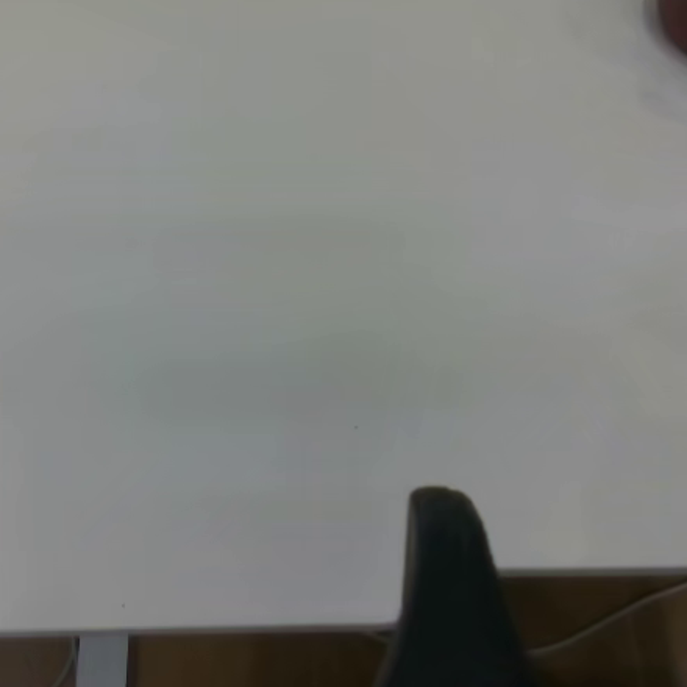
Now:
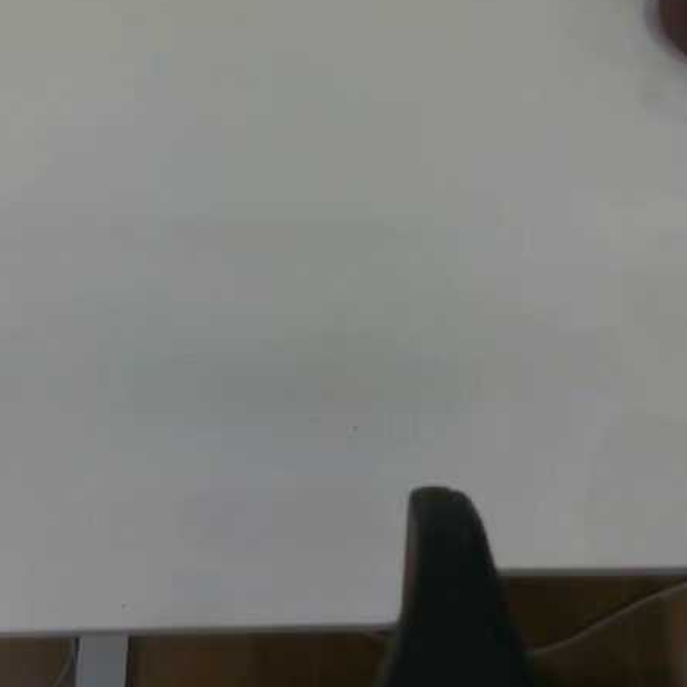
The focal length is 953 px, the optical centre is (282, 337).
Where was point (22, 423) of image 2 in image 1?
[21, 424]
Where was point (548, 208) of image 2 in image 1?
[547, 208]
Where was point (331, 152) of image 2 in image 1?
[330, 152]
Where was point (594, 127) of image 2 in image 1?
[593, 127]
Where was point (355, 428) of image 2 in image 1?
[354, 428]
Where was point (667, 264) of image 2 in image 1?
[666, 264]
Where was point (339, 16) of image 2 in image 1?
[338, 16]
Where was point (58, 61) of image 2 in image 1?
[57, 62]
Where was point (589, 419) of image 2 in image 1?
[588, 419]
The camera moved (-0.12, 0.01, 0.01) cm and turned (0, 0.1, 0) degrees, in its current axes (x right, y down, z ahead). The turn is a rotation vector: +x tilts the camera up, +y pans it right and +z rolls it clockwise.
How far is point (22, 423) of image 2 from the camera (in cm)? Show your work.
Match in image 1: (21, 424)
Lens distortion: small
With the camera's turn undone = (21, 424) rotated by (0, -0.1, 0) degrees = (19, 424)
Parallax in x = 19 - 22 = -3 px, too small to triangulate
Depth ≈ 48.9 cm
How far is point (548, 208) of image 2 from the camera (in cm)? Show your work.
Match in image 1: (547, 208)
Lens distortion: small
With the camera's turn undone = (547, 208) rotated by (0, -0.1, 0) degrees = (545, 208)
Parallax in x = 545 - 548 = -3 px, too small to triangulate
Depth ≈ 53.6 cm
